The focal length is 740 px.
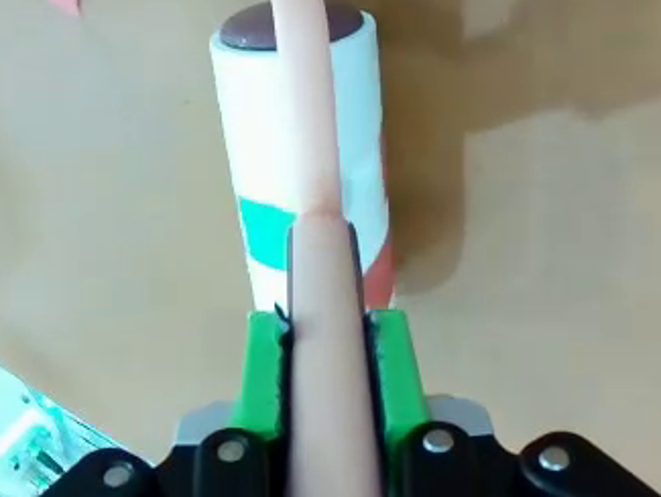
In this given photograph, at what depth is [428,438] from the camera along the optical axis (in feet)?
0.350

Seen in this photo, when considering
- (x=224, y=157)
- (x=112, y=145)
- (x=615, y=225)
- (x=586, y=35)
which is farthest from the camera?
(x=112, y=145)

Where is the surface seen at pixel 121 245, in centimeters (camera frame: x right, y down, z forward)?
(-10.0, -0.1, 34.0)

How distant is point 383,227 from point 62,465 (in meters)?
0.718

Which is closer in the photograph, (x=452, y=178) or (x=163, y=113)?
(x=452, y=178)

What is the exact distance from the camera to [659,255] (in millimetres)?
188

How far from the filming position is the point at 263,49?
17.0 cm

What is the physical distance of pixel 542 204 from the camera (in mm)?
202

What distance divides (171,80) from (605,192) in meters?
0.158

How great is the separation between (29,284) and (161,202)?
0.176 m

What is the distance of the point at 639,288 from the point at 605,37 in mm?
73

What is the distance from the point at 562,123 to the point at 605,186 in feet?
0.069

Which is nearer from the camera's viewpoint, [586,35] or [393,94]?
[586,35]

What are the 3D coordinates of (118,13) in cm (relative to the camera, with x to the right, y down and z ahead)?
(-8.1, -8.8, 26.0)

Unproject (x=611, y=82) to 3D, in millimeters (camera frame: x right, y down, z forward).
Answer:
(71, -41, 172)

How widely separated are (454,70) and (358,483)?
0.410ft

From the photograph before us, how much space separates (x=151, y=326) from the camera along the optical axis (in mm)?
363

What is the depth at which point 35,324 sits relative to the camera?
46.0 centimetres

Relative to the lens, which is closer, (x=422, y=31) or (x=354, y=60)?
(x=354, y=60)

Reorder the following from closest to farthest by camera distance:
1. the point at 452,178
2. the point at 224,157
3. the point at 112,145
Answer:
the point at 452,178
the point at 224,157
the point at 112,145

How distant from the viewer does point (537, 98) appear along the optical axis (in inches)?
7.31

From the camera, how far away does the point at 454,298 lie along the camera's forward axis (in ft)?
0.784

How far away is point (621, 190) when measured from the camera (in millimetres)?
185
